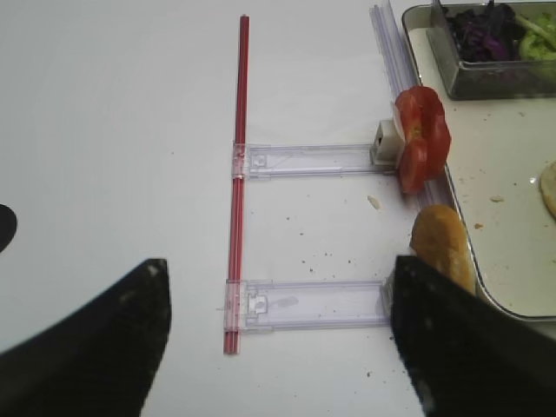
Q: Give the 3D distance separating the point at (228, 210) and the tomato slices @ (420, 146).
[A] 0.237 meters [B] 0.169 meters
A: B
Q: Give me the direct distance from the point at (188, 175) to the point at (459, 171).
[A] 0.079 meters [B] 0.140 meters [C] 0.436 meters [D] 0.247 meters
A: D
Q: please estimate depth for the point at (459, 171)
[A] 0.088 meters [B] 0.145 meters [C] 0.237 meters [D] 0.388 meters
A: D
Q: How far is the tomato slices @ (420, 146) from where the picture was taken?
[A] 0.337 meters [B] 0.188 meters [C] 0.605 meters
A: A
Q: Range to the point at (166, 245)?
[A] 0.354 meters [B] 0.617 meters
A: A
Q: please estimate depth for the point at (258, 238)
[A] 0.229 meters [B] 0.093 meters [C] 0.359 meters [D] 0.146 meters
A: C
